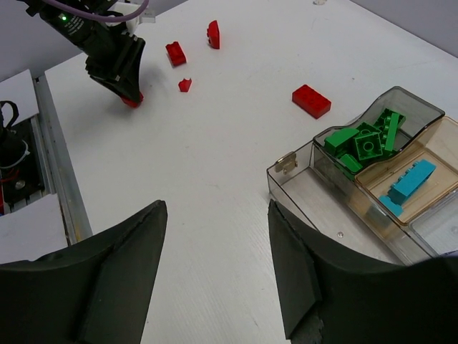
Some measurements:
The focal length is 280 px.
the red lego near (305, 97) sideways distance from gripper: Right 0.137 metres
